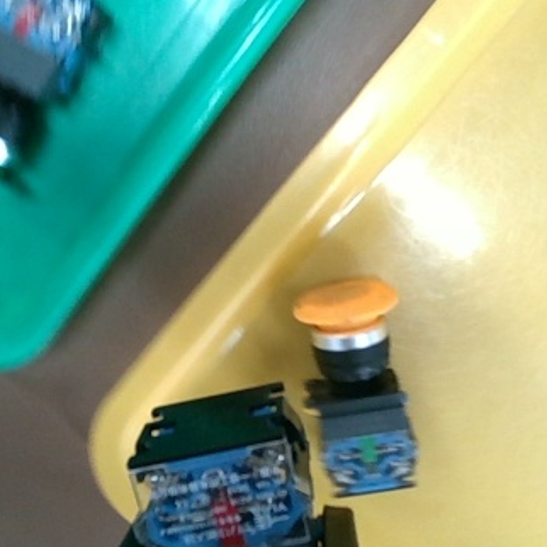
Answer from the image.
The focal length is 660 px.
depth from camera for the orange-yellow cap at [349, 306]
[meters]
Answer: 0.235
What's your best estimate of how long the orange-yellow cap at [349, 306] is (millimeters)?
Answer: 38
